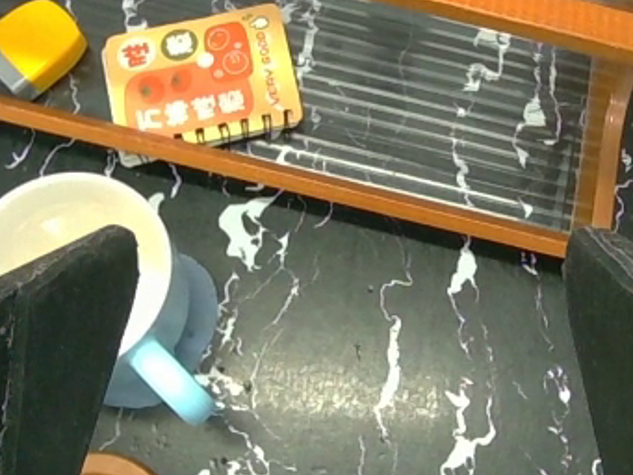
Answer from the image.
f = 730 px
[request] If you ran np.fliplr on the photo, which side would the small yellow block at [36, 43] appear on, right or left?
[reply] right
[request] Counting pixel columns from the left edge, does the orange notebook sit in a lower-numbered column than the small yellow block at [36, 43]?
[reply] no
